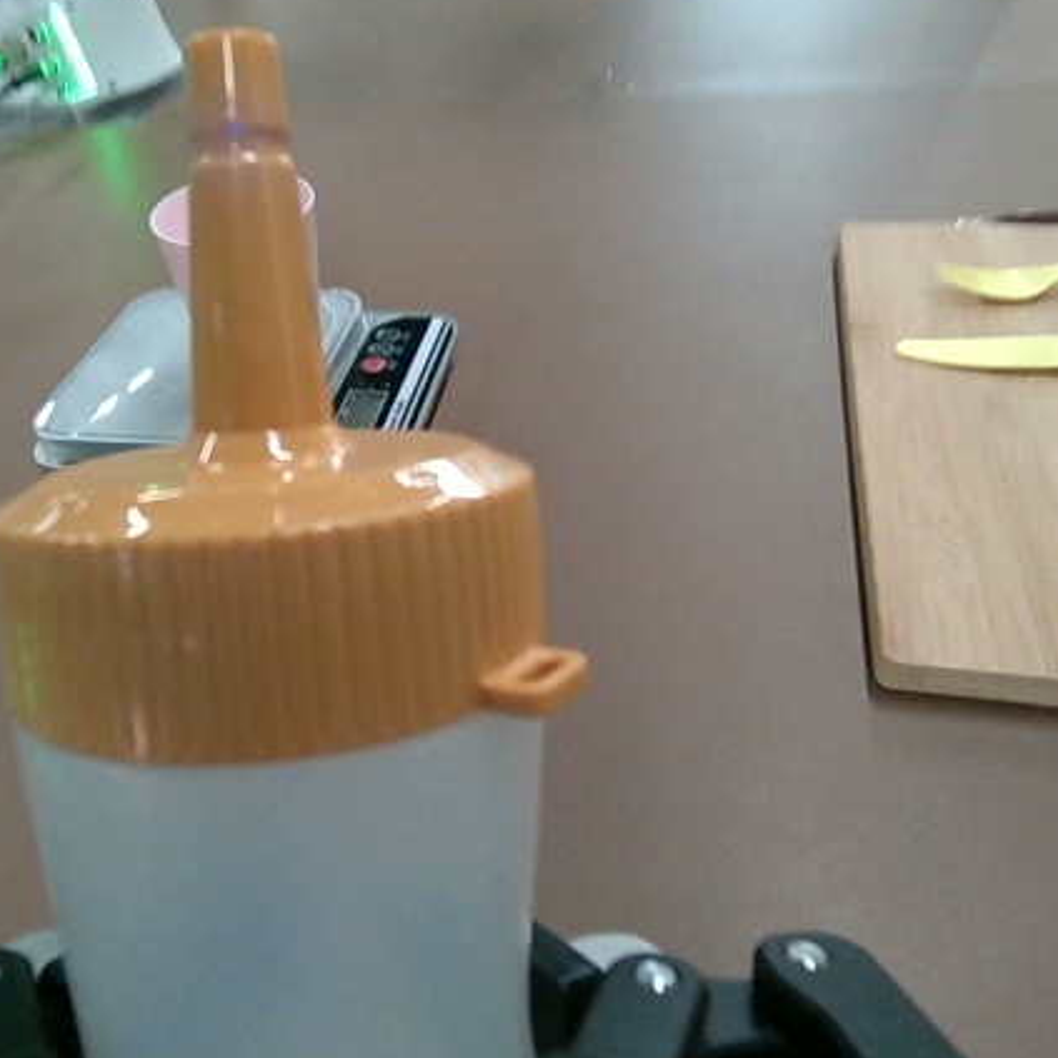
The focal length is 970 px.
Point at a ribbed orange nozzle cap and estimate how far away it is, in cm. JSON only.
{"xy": [281, 586], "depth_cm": 8.2}
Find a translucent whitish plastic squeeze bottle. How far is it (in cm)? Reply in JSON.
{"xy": [281, 666], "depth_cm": 8.4}
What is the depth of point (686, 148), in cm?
70.9
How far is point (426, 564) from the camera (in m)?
0.09
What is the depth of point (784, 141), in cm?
69.7
